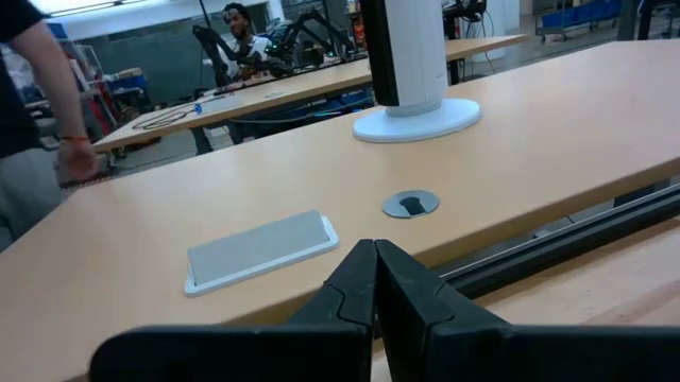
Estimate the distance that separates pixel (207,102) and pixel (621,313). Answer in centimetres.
194.5
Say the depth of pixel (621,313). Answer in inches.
9.6
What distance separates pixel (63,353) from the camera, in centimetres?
32.0
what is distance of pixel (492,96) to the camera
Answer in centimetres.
83.8
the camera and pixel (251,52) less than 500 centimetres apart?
Yes
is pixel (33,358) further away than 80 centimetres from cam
No
